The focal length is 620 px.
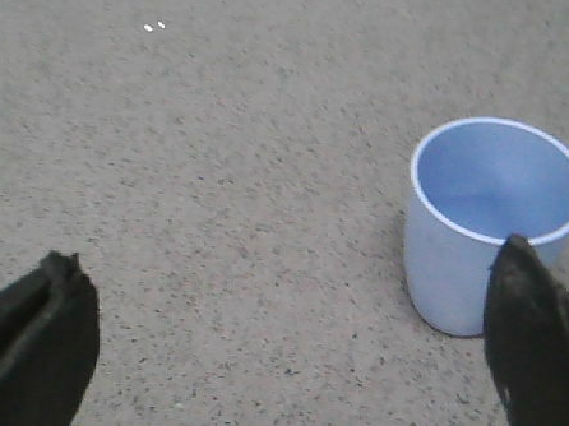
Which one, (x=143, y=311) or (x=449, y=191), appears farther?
(x=143, y=311)

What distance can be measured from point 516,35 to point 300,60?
189mm

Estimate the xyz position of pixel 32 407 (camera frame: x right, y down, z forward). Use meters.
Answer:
(-0.033, 0.026, 0.087)

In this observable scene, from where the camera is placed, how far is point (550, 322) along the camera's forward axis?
90mm

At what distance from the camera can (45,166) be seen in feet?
1.457

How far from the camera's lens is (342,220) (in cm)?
40.4

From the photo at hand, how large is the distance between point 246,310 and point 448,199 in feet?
0.426

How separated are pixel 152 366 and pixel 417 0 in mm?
406

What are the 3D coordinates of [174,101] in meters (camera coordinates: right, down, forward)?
(-0.086, -0.087, 0.485)

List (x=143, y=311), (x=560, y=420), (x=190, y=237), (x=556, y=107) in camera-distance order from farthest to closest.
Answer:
(x=556, y=107) → (x=190, y=237) → (x=143, y=311) → (x=560, y=420)

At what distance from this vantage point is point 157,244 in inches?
15.62

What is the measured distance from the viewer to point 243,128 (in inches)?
18.20

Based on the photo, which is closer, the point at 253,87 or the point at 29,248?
the point at 29,248

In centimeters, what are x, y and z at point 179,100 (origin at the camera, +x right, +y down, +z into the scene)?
(-8.2, -8.8, 48.5)

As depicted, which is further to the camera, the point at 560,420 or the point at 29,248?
the point at 29,248

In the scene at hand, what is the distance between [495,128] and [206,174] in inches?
8.04

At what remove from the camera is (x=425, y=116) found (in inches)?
18.24

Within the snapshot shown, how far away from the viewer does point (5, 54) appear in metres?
0.532

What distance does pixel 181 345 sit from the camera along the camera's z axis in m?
0.352

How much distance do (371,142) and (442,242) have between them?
0.184 meters

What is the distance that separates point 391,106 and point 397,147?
45 millimetres

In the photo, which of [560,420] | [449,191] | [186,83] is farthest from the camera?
[186,83]

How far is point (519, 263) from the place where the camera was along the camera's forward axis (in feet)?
0.327
